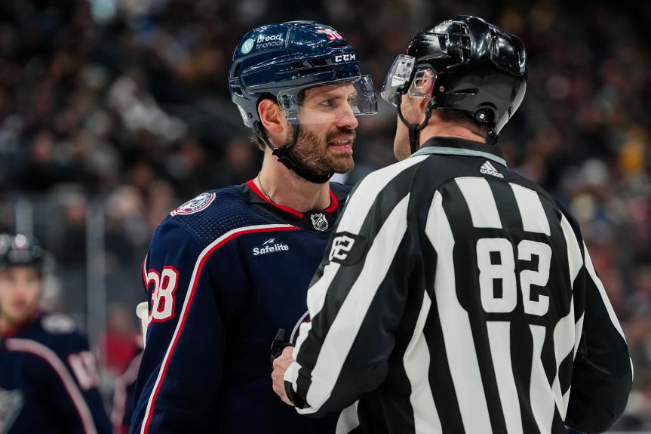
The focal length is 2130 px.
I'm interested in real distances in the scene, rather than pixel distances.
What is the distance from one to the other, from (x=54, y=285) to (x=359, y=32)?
38.7 feet

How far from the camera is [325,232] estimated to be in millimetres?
5488

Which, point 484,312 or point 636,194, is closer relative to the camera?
point 484,312

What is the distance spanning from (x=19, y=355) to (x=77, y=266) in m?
5.91

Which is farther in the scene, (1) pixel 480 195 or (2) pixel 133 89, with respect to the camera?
(2) pixel 133 89

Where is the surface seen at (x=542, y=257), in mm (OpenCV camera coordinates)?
(468, 86, 4575)

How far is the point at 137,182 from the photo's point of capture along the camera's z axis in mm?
18076

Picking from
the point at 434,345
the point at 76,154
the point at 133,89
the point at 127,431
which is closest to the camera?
the point at 434,345

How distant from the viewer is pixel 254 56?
5427 mm

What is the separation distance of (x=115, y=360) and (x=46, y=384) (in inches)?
232

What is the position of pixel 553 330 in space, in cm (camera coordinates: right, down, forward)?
(49, 25, 461)

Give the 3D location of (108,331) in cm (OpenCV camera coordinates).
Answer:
(-150, 79, 1468)

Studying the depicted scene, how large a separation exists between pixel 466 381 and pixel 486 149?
23.2 inches

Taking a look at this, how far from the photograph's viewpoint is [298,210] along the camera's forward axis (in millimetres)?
5523

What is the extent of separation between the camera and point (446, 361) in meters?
4.41

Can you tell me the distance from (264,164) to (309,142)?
266 millimetres

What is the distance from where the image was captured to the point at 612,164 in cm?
2470

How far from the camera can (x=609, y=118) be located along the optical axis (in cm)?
2637

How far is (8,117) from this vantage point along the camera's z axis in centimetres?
1992

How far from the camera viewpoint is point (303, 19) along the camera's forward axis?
80.3ft

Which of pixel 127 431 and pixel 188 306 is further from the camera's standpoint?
pixel 127 431

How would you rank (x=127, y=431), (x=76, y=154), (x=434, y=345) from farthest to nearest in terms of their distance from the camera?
1. (x=76, y=154)
2. (x=127, y=431)
3. (x=434, y=345)

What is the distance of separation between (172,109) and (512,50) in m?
18.2
